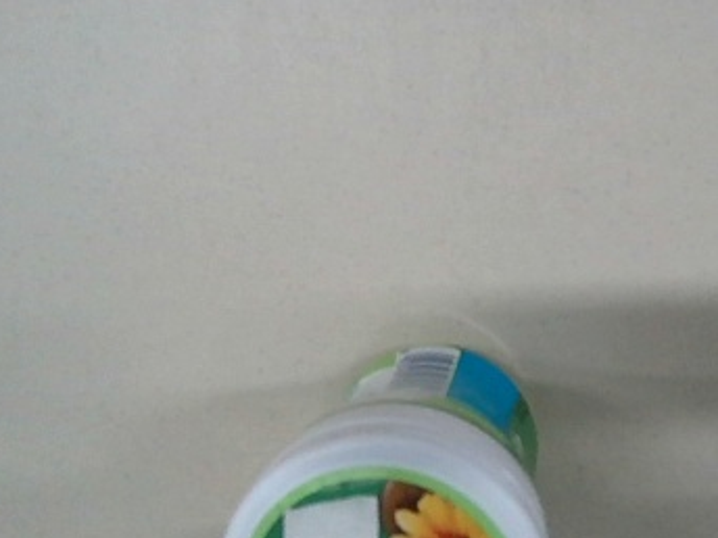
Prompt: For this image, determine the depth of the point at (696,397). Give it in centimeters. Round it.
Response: 19 cm

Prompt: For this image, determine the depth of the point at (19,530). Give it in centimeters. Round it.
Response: 23 cm

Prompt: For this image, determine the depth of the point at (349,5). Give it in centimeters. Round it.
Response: 20 cm

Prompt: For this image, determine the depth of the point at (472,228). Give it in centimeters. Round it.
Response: 20 cm

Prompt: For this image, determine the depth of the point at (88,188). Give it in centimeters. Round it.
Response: 22 cm

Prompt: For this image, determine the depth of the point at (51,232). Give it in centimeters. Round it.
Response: 22 cm

